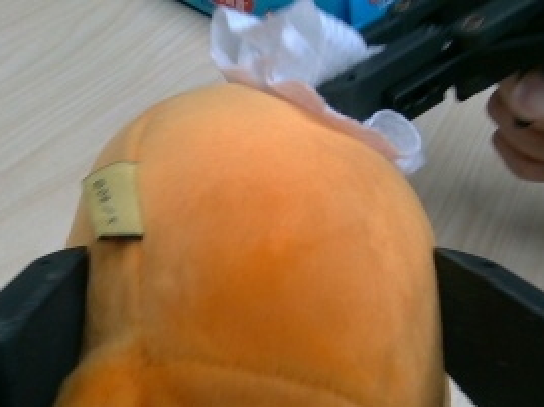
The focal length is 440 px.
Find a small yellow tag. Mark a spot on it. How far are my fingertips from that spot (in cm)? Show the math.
Where the fingertips would meet: at (259, 267), depth ≈ 11.2 cm
Small yellow tag: at (111, 192), depth ≈ 8.6 cm
Ahead = object depth - fingertip depth = 8.6 - 11.2 = -2.6 cm
Right of the fingertips ≈ -3.1 cm
Down from the fingertips ≈ -1.6 cm
Total distance = sqrt(ahead^2 + right^2 + down^2) = sqrt((-2.6)^2 + (-3.1)^2 + (-1.6)^2) = 4.4 cm
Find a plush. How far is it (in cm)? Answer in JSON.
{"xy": [258, 373], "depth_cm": 6.9}
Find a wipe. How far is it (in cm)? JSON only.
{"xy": [281, 53], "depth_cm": 11.6}
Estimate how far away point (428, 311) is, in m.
0.085
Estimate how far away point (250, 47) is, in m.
0.119
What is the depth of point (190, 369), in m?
0.070
